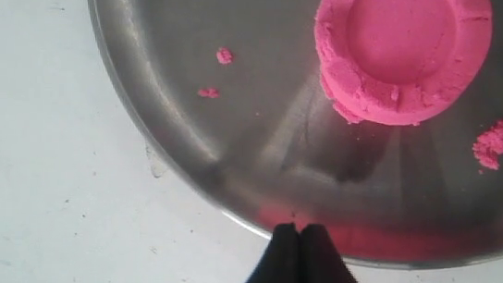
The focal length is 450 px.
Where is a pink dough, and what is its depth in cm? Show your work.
Pixel: (402, 32)
Endpoints: (317, 53), (491, 15)
Size in the image = sqrt((491 - 317)**2 + (53 - 15)**2) = 178 px
Real size ~ 6.0 cm
Distance = focal length * real size / size in the image = 450 * 6.0 / 178 = 15.2 cm
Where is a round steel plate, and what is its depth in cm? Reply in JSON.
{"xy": [167, 120], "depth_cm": 19.8}
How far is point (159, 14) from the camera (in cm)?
20.5
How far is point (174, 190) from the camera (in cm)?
20.6
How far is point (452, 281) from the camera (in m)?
0.186
